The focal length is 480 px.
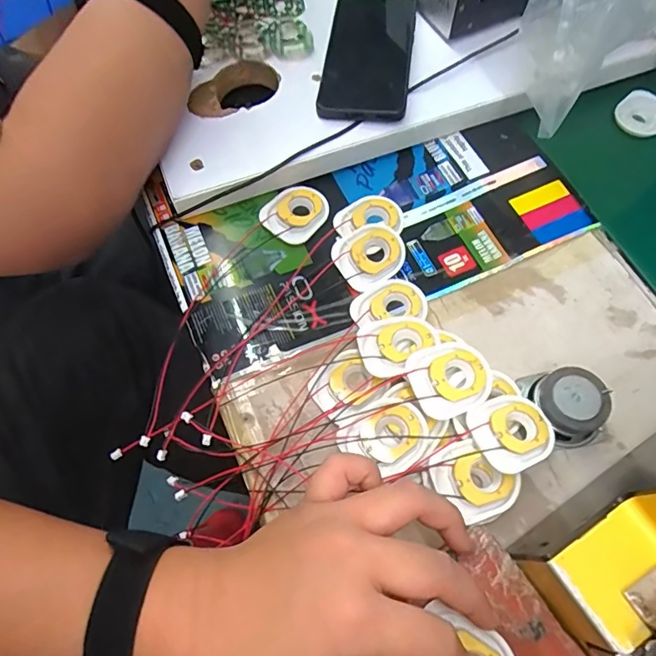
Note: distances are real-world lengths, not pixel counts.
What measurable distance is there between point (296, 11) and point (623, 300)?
16.26 inches

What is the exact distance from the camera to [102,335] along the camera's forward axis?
457 millimetres

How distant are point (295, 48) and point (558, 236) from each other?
0.299 metres

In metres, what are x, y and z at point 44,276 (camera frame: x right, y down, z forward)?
(-0.286, -0.052, 0.487)

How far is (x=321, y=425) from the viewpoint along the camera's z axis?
32.7 centimetres

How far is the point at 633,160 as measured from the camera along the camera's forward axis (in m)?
0.494

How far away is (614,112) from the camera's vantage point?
475 millimetres

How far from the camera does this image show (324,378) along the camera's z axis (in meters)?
0.351

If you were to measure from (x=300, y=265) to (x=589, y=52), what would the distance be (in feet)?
0.890

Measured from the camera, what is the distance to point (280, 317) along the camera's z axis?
0.376 m

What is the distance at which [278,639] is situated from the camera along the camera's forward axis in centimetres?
20.8

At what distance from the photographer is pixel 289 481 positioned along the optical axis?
1.056 feet

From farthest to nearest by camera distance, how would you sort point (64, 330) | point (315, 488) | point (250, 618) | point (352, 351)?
point (64, 330), point (352, 351), point (315, 488), point (250, 618)

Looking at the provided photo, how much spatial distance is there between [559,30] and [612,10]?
0.036 m

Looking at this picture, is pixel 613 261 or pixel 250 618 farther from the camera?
pixel 613 261

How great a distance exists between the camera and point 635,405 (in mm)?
352

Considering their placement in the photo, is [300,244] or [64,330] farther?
[64,330]

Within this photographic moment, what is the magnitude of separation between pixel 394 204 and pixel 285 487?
9.88 inches

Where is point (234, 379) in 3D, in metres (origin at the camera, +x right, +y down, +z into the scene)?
(-0.069, 0.038, 0.357)

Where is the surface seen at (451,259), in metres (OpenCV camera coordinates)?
(0.103, -0.058, 0.406)

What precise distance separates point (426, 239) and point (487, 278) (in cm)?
6.1

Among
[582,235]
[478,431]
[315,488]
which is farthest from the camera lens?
[582,235]

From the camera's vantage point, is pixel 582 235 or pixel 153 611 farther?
pixel 582 235
